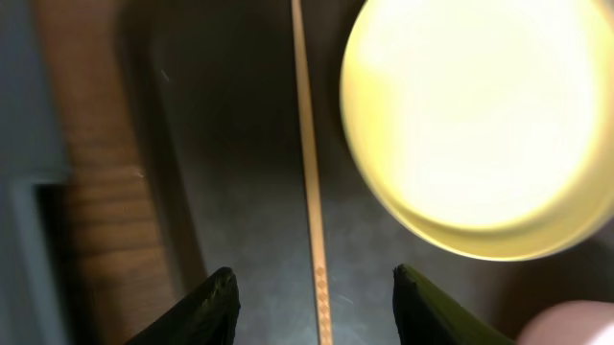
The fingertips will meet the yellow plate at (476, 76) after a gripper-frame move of 105 mm right, 41 mm up and 131 mm forward.
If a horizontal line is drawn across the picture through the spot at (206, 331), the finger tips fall above it.
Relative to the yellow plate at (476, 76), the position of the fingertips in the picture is lower.
